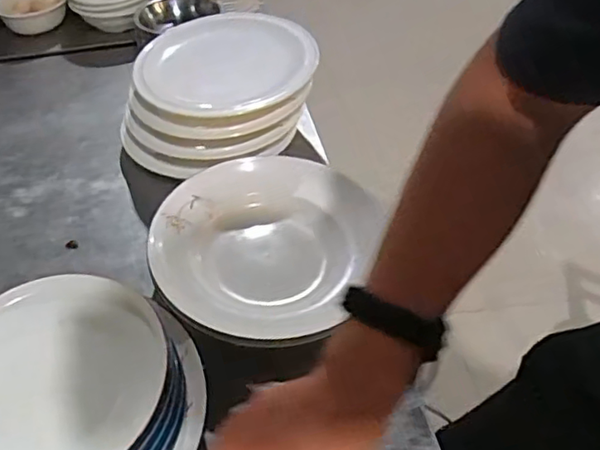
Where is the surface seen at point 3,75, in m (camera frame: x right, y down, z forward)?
(-0.655, -0.328, 1.175)

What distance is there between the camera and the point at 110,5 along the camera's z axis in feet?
3.90

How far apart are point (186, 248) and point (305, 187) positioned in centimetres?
19.2

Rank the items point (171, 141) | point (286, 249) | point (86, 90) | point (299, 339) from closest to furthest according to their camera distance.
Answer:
point (299, 339) → point (286, 249) → point (171, 141) → point (86, 90)

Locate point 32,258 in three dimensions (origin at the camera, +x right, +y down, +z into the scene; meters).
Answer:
(-0.384, 0.051, 0.794)

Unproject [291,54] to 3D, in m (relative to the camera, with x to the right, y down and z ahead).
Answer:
(-0.015, -0.273, 0.912)

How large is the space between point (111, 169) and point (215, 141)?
0.706 feet

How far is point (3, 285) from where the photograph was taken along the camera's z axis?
75.8cm

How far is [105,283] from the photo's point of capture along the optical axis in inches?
24.40

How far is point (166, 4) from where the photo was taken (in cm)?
113.3

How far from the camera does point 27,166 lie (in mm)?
946

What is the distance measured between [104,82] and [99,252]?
0.47 m

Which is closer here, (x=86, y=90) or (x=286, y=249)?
(x=286, y=249)

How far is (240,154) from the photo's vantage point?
880mm

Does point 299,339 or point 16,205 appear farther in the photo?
point 16,205

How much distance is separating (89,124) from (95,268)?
0.35 meters

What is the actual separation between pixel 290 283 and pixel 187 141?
0.905 ft

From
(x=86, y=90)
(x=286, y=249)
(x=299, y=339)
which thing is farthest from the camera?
(x=86, y=90)

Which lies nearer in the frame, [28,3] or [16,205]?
[16,205]

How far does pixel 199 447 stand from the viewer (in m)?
0.59

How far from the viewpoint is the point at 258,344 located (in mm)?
649

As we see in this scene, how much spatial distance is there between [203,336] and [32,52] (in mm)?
931

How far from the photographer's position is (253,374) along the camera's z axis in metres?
0.65
